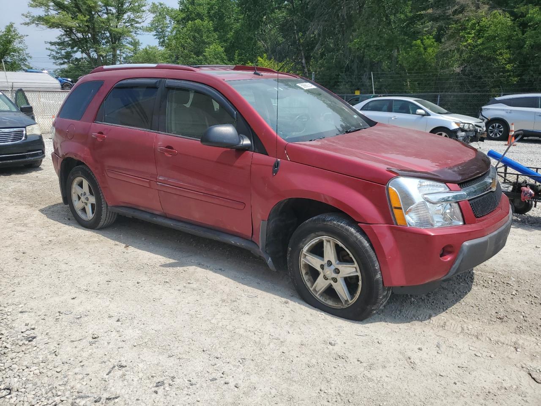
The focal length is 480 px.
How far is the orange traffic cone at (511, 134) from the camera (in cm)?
729.1
